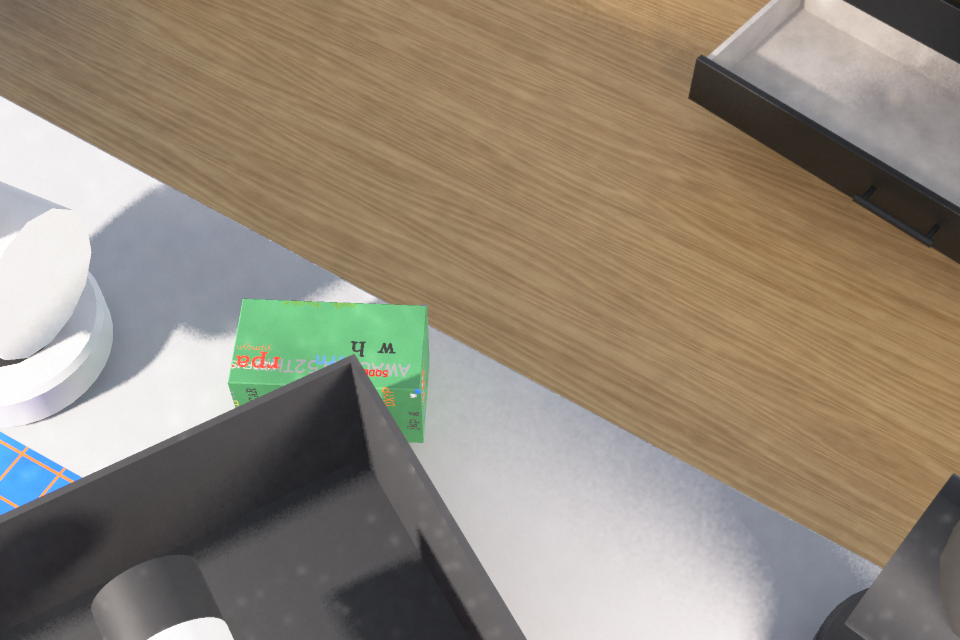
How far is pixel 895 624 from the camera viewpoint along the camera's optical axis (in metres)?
0.603

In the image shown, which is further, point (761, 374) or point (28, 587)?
point (761, 374)

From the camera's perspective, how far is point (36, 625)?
76.2 centimetres

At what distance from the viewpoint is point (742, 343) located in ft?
5.493

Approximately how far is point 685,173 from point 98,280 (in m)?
1.112

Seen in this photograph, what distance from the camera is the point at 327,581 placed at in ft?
2.559

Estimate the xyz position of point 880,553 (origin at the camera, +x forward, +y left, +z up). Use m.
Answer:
(1.506, -0.482, -0.281)

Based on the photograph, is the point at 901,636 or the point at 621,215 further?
the point at 621,215

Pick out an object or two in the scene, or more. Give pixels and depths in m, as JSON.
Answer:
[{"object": "box", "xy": [329, 337], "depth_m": 0.803}]

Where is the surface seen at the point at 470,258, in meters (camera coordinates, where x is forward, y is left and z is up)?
(1.750, 0.013, 0.086)

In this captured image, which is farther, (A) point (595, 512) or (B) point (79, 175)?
(B) point (79, 175)

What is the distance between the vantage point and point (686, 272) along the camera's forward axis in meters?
1.740

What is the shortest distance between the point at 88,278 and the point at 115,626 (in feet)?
1.000

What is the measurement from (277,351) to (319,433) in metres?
0.062

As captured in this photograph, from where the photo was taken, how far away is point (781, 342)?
1.676 metres

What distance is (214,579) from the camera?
2.559 feet

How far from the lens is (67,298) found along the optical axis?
2.660 ft

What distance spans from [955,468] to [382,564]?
40.37 inches
